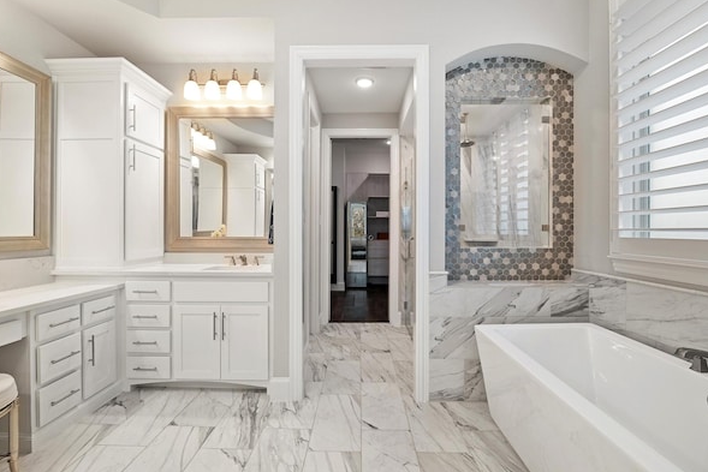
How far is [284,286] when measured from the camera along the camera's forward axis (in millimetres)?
2519

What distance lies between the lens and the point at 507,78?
273 cm

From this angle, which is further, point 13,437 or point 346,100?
point 346,100

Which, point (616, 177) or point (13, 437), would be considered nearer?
point (13, 437)

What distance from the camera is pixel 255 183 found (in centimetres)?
329

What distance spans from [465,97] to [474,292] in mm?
1441

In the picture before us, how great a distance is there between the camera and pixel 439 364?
2.50 m

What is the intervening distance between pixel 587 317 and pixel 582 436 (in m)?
1.54

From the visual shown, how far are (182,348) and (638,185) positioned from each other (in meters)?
3.12

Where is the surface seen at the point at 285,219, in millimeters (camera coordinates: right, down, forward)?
(-467, -116, 2514)

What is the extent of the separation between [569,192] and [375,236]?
192 inches

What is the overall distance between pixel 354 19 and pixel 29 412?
3.00 m

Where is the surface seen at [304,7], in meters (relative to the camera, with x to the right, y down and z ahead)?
(-0.33, -1.55, 2.48)

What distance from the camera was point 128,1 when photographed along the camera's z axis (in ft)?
7.74

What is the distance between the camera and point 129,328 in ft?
8.69

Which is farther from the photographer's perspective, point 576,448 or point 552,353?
point 552,353

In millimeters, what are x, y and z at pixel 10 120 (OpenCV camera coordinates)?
(-2203, -741, 2371)

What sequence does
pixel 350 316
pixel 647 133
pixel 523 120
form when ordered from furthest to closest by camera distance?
pixel 350 316
pixel 523 120
pixel 647 133

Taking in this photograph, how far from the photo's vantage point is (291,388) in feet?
8.30

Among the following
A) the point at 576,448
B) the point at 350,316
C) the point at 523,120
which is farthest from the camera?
the point at 350,316

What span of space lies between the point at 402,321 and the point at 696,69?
3489 mm

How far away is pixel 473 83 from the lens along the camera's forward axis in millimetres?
2731

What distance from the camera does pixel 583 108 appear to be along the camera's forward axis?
101 inches
